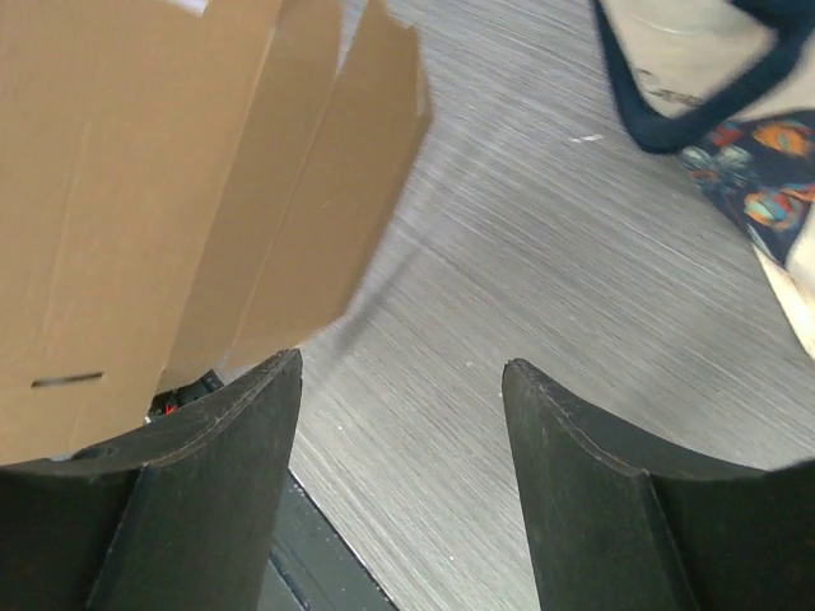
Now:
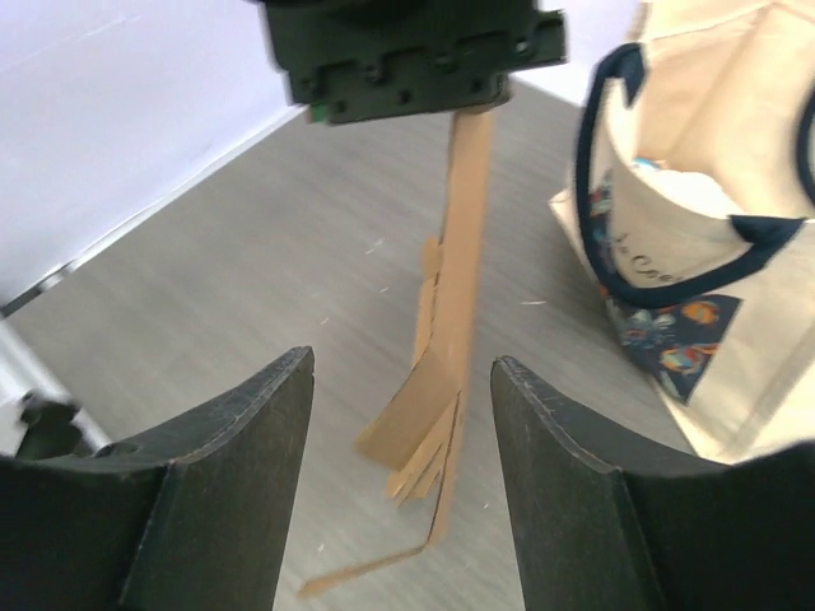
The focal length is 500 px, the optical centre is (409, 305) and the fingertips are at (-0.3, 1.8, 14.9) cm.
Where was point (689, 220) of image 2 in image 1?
[662, 6]
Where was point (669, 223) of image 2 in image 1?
[646, 15]
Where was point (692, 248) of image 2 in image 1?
[698, 50]
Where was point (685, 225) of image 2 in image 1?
[661, 15]
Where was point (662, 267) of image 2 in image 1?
[674, 85]
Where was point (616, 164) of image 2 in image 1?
out of view
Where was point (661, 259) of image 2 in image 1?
[666, 72]
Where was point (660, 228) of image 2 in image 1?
[642, 27]
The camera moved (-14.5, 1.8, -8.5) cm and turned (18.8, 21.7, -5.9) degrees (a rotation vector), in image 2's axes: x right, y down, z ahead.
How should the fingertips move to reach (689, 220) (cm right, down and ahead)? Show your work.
Same point in image 1: (662, 6)
Lens distortion: small
With the camera's turn undone = (662, 6) rotated by (-18.8, -21.7, 5.9) degrees = (454, 230)
Disparity in x = 454 - 689 = -235 px
Pixels from centre = 454 - 409 = 45 px
Depth = (focal length * move right - pixels from centre * move ahead) / disparity = (500 * (-14.5) - 45 * (-8.5)) / (-235) = (-7250 - (-382.5)) / (-235) = -6867.5 / (-235) = 29.2 cm
Right of the camera ≈ 16.5 cm
Down from the camera ≈ -5.0 cm
From the fingertips = (right, down, depth) - fingertips = (16.5, -5.0, 29.2) - (-0.3, 1.8, 14.9) = (16.8, -6.8, 14.3) cm
Between the fingers? no
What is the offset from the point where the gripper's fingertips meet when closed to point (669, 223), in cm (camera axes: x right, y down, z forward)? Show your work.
Same point in image 1: (646, 15)
Lens distortion: small
With the camera's turn undone = (646, 15) rotated by (-18.8, -21.7, 5.9) degrees = (442, 234)
Disparity in x = 442 - 669 = -227 px
Pixels from centre = 442 - 409 = 33 px
Depth = (focal length * move right - pixels from centre * move ahead) / disparity = (500 * (-14.5) - 33 * (-8.5)) / (-227) = (-7250 - (-280.5)) / (-227) = -6969.5 / (-227) = 30.7 cm
Right of the camera ≈ 16.1 cm
Down from the camera ≈ -5.1 cm
From the fingertips = (right, down, depth) - fingertips = (16.1, -5.1, 30.7) - (-0.3, 1.8, 14.9) = (16.4, -6.9, 15.8) cm
Between the fingers? no
